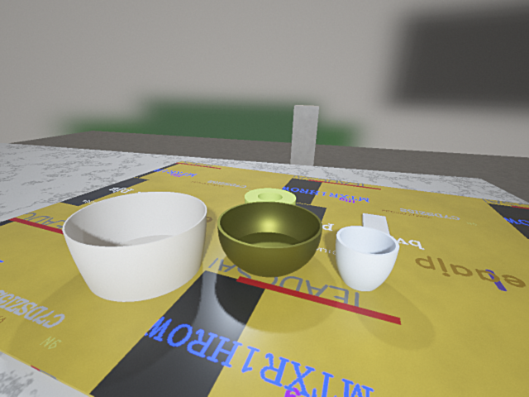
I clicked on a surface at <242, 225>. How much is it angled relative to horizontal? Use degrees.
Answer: 68
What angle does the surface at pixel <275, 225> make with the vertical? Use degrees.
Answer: 27
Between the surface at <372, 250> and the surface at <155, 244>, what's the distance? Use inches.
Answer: 6.8
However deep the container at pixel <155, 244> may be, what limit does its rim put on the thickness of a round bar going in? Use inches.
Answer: 4.0
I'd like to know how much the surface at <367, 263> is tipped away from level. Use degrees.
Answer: 88
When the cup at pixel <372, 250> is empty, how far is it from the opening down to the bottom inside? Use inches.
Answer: 1.3
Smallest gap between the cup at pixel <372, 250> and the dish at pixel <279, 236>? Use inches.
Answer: 0.5
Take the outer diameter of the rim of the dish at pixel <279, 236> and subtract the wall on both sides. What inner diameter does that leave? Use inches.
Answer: 3.5
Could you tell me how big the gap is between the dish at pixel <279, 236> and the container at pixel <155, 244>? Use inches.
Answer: 0.4
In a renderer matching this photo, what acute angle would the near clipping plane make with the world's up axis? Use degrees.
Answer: 21
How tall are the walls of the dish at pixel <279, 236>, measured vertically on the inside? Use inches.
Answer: 1.2
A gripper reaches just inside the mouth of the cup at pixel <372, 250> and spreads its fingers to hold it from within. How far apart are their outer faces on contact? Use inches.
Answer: 1.6
